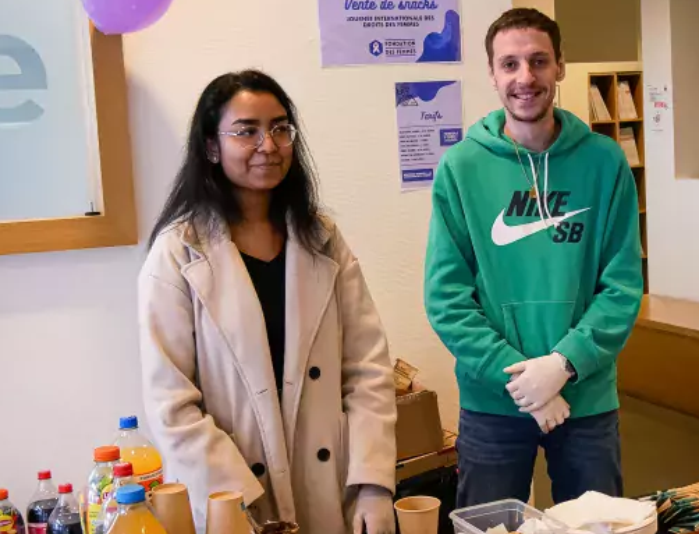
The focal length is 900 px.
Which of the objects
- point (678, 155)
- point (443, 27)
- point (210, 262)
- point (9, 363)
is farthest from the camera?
point (678, 155)

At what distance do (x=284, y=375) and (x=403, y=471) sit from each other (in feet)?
2.95

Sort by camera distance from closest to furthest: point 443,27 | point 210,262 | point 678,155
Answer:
point 210,262 → point 443,27 → point 678,155

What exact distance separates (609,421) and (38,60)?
1.81 m

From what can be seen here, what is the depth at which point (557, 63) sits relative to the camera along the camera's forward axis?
218 cm

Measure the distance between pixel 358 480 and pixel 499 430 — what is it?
444 millimetres

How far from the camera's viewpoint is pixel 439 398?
118 inches

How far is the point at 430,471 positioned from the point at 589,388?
75cm

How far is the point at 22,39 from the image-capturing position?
2482 millimetres

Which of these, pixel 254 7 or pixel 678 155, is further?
pixel 678 155

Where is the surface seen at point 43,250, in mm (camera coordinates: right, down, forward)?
(-836, -46, 2433)

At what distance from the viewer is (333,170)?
282cm

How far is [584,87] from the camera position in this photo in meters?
6.82

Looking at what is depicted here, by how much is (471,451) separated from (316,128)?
1143 millimetres

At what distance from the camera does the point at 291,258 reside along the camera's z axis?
6.39 feet

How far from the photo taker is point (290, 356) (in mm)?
1901

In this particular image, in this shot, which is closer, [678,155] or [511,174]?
[511,174]

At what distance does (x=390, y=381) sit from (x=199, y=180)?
61 centimetres

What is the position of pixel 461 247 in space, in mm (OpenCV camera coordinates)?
(272, -47, 2182)

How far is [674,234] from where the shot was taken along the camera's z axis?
542cm

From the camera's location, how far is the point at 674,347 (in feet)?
15.1

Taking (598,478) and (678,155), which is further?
(678,155)

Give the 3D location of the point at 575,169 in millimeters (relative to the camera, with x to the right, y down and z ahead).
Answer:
(550, -237, 2187)
